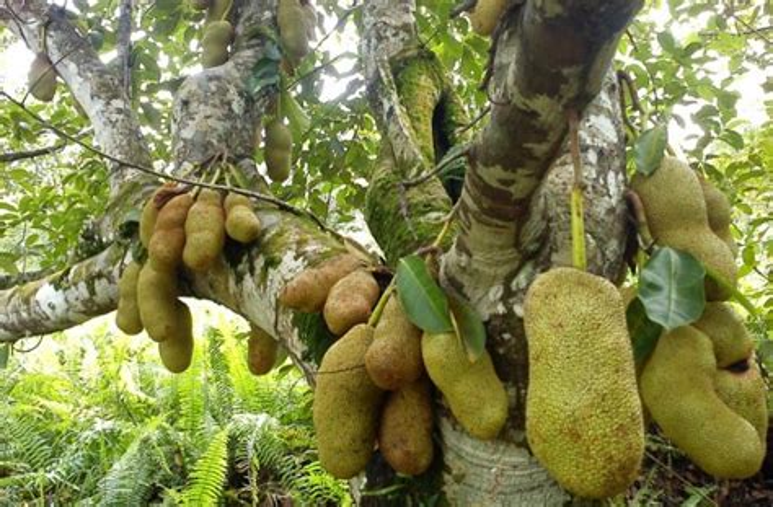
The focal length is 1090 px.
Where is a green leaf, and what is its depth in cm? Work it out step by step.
Position in the image: (672, 289)
Edge pixels: (667, 248), (677, 326)
Apparent span = sqrt((677 - 667)^2 + (326 - 248)^2) = 79 px
Physical span ≈ 11.9 cm
Depth = focal length * physical span / apparent span = 1090 * 11.9 / 79 = 164.2 cm
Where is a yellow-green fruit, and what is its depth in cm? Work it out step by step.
Position in the image: (583, 383)
Edge pixels: (565, 268), (599, 498)
Apparent span = sqrt((599 - 565)^2 + (498 - 268)^2) = 232 px
Physical span ≈ 32.7 cm
Depth = focal length * physical span / apparent span = 1090 * 32.7 / 232 = 153.6 cm
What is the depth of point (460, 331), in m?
1.823
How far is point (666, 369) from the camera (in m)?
1.735
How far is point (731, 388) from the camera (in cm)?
176.1
